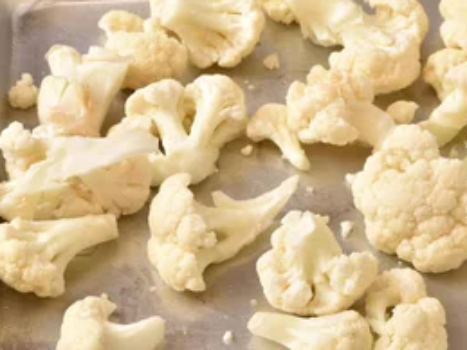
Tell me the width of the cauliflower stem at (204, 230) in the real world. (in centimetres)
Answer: Around 3.4 cm
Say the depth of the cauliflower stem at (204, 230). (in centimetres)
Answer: Around 73.8 cm
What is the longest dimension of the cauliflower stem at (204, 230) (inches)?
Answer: Around 2.3 in
